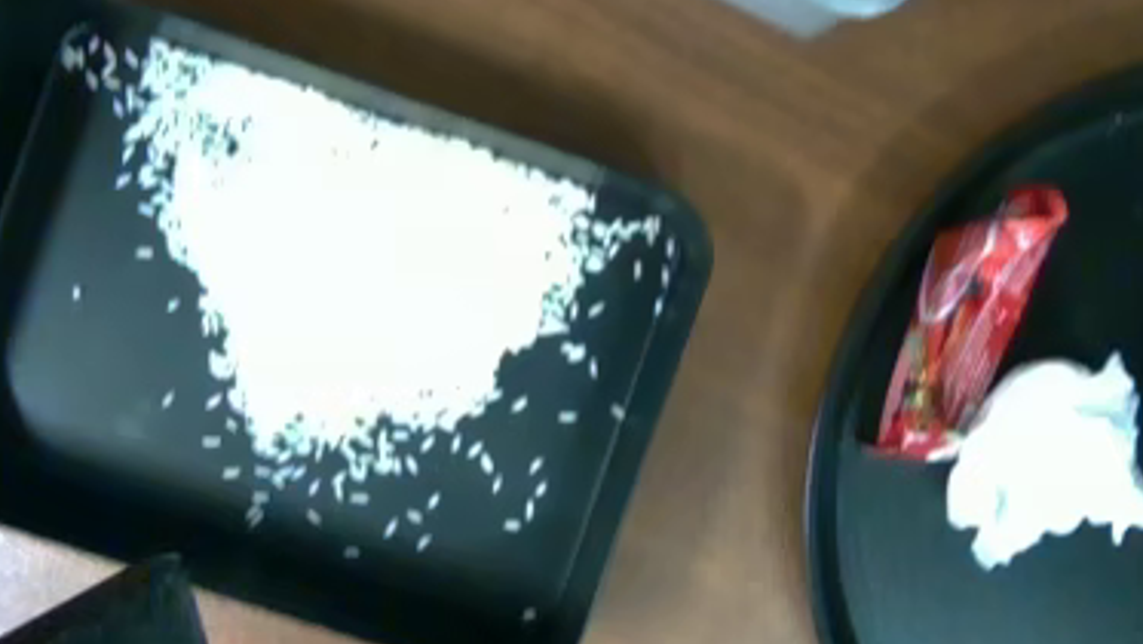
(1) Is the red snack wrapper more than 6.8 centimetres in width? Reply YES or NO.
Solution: NO
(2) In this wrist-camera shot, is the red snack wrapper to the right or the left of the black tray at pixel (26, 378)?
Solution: Right
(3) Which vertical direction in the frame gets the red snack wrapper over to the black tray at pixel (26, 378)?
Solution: Down
